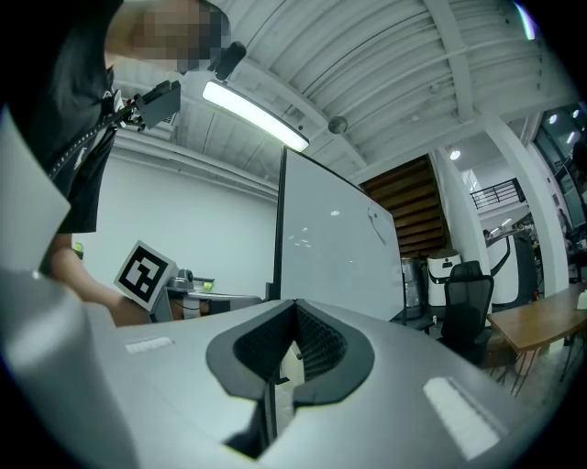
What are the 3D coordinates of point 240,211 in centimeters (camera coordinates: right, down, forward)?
(-89.1, -36.6, 218.8)

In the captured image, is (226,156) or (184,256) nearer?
(184,256)

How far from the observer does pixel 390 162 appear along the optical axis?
1569mm

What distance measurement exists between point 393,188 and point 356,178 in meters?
0.724

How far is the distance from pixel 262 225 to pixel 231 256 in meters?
0.761

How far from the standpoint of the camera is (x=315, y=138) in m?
1.633

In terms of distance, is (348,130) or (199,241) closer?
(348,130)

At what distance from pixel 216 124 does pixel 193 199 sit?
108.7 cm

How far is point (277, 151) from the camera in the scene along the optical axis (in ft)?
6.025

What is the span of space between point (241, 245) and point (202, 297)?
2.046 meters

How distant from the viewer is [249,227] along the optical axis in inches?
87.12

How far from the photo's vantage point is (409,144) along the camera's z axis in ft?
4.241

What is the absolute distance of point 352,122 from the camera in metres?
1.332

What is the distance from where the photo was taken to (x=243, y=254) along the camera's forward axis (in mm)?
2044

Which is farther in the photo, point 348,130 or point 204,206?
point 204,206

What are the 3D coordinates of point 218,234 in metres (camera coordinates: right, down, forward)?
(-1.111, 0.012, 1.880)

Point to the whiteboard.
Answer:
(330,247)

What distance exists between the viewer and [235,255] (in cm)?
195.9
